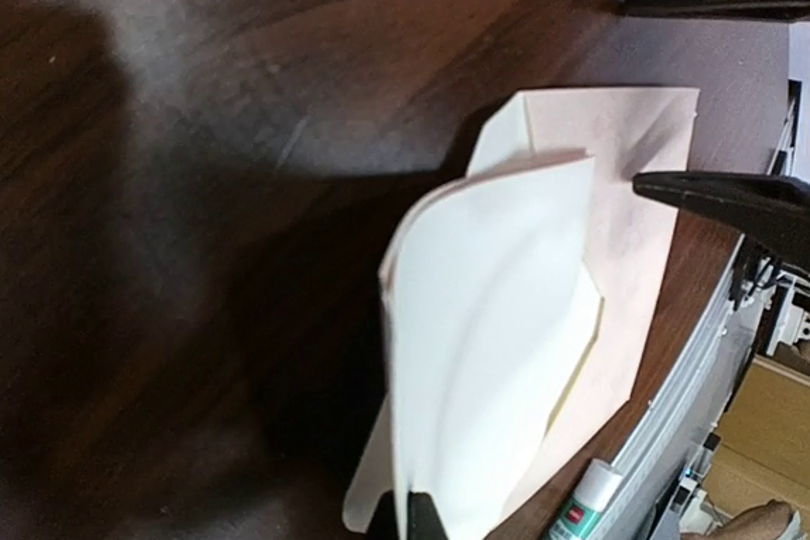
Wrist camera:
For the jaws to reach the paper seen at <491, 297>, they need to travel 20mm to the right, 34mm up and 35mm forward.
